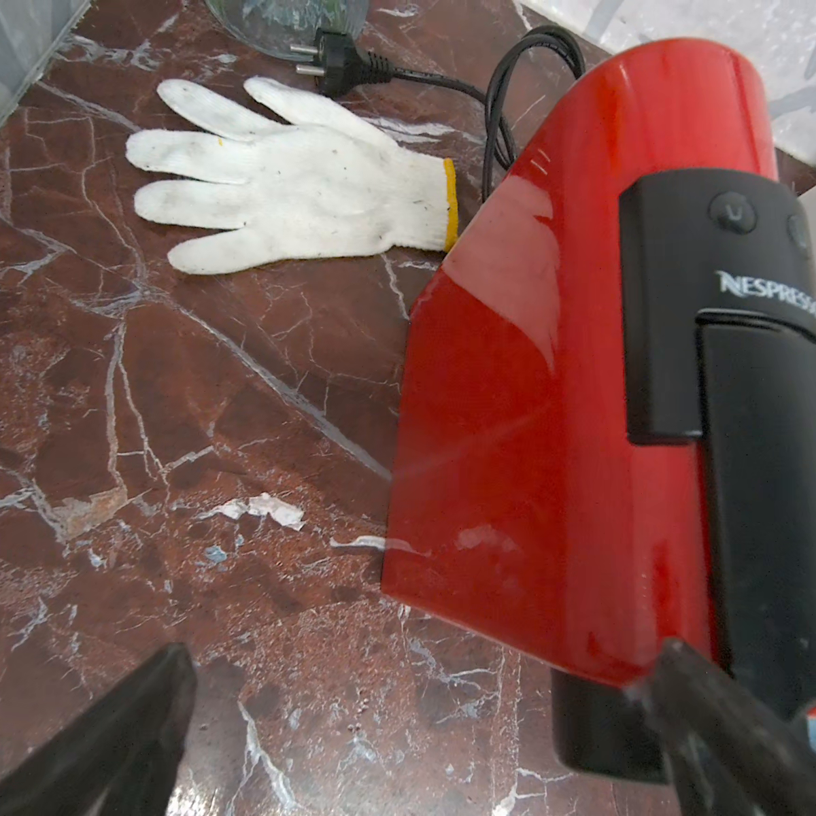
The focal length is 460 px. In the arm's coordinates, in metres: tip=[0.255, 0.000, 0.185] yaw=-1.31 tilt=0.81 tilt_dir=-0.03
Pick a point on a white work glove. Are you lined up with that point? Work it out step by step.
White work glove: pixel (314, 188)
Where the gripper would land if it went straight down: (333, 597)
Error right in the image ≈ -0.026 m
Error up in the image ≈ 0.241 m
Image right, in the arm's axes = (cos(yaw), sin(yaw)) = (cos(-1.31), sin(-1.31)) = (0.258, -0.966)
Image up, in the arm's axes = (-sin(yaw), cos(yaw)) = (0.966, 0.258)
Move = error right · image right + error up · image up = -0.026 · (0.258, -0.966) + 0.241 · (0.966, 0.258) = (0.226, 0.087) m
New position = tip + move = (0.255, 0.000) + (0.226, 0.087) = (0.481, 0.087) m
Length of the move = √(0.226² + 0.087²) = 0.242 m
Lined up (within 0.02 m)? 0.242 ≥ 0.02, so no
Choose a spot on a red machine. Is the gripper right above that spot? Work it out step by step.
Red machine: pixel (623, 497)
Where the gripper would land if it went straight down: (333, 597)
Error right in the image ≈ 0.050 m
Error up in the image ≈ 0.032 m
Image right, in the arm's axes = (cos(yaw), sin(yaw)) = (cos(-1.31), sin(-1.31)) = (0.258, -0.966)
Image up, in the arm's axes = (-sin(yaw), cos(yaw)) = (0.966, 0.258)
Move = error right · image right + error up · image up = 0.050 · (0.258, -0.966) + 0.032 · (0.966, 0.258) = (0.044, -0.040) m
New position = tip + move = (0.255, 0.000) + (0.044, -0.040) = (0.299, -0.040) m
Length of the move = √(0.044² + (-0.040)²) = 0.059 m
Lined up (within 0.02 m)? 0.059 ≥ 0.02, so no
